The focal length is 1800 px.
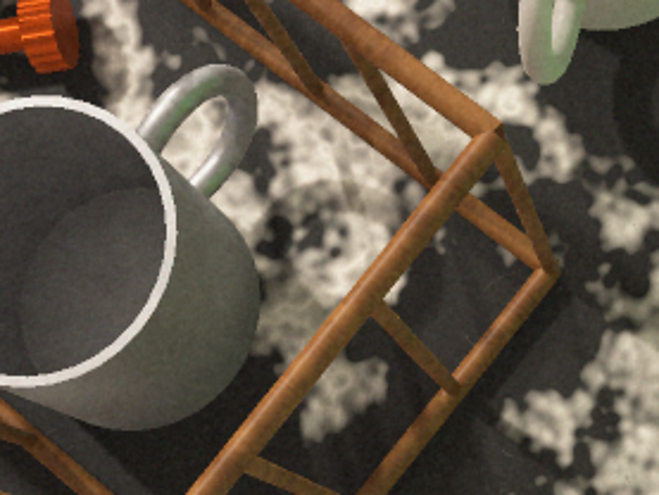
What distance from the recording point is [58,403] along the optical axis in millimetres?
551

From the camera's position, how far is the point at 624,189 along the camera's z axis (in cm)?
59.4

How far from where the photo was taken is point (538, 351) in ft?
1.926

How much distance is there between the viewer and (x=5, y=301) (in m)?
0.613
